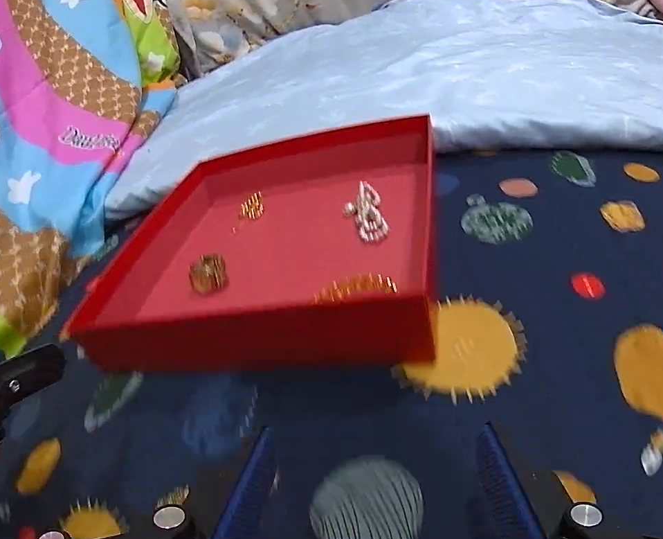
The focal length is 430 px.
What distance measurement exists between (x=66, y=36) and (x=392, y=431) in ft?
2.88

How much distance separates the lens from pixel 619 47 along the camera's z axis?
0.57m

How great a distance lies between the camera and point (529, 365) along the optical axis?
0.19 metres

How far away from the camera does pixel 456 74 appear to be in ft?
1.63

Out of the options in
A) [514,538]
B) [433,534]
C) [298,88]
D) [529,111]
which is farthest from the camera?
[298,88]

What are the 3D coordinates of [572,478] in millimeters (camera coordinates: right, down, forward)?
(99, 84, 141)

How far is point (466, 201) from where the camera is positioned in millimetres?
320

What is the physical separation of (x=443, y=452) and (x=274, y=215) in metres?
0.27

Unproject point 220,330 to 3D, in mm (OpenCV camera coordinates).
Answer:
(-58, 30, 218)

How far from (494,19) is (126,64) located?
760mm

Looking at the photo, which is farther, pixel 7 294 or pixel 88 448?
pixel 7 294

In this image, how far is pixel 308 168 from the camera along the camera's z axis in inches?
16.20

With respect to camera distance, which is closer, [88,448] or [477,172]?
[88,448]

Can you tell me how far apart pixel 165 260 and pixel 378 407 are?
0.25 meters

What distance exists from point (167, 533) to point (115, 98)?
2.540 ft

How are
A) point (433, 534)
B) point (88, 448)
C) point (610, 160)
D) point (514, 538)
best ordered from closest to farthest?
point (514, 538)
point (433, 534)
point (88, 448)
point (610, 160)

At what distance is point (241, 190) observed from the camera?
0.44 meters

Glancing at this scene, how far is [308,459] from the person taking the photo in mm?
187

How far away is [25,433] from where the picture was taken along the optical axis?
0.26m

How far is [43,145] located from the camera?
0.53 m

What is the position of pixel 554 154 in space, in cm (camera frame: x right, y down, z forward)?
(20.3, -11.4, 35.3)

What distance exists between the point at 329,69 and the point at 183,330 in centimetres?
58.5
